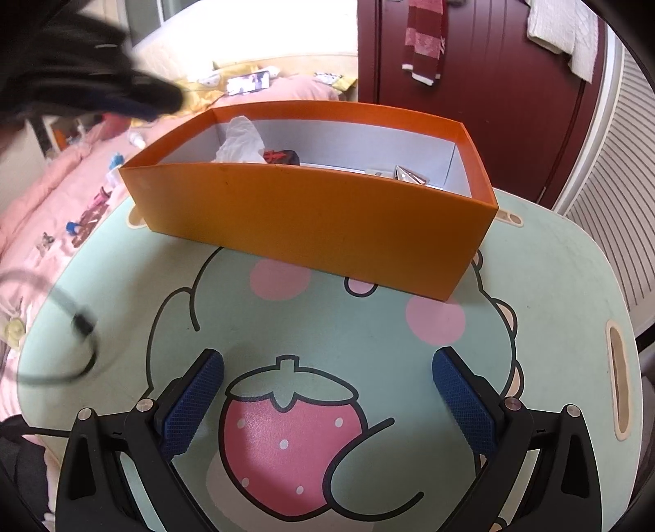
As far as I can tell, the spot at (450, 412) is 0.094 meters from the camera.
The distance between the camera and the spot at (367, 157) comes out to 0.201 meters.
The range from the camera to the spot at (268, 292) is 0.143 meters.
The distance of the spot at (418, 459) from the spot at (450, 412) is about 0.026 meters.
The straight-line distance between the spot at (300, 249) and the spot at (367, 157) is 0.119 meters.
